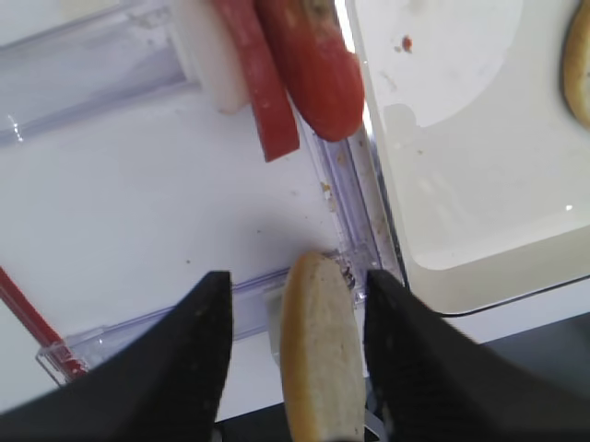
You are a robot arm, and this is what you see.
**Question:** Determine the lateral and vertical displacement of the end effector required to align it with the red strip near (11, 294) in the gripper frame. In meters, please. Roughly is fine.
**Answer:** 0.14 m to the left / 0.05 m down.

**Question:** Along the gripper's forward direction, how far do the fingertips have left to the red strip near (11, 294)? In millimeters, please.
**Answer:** 87 mm.

